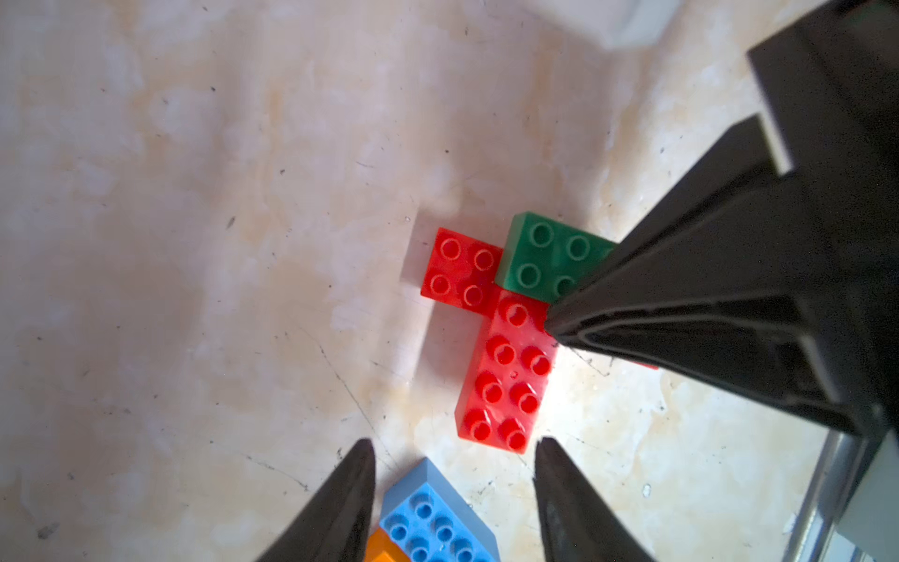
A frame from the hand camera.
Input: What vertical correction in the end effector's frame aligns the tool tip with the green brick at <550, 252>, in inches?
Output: The up/down offset of the green brick at <550, 252> from the tool axis, in the tool frame, is 1.4 inches up.
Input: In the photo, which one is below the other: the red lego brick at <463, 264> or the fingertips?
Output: The fingertips appear below the red lego brick at <463, 264> in the photo.
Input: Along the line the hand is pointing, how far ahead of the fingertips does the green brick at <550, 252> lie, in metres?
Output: 0.061 metres or so.
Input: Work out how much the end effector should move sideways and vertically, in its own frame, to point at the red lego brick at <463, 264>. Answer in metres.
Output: It's 0.005 metres right and 0.026 metres up in the gripper's frame.
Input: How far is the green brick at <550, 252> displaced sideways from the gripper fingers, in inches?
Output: Looks like 1.6 inches right.
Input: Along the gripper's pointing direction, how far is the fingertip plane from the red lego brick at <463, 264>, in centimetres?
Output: 7.3 centimetres more.
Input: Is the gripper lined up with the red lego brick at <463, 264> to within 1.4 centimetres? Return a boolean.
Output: false
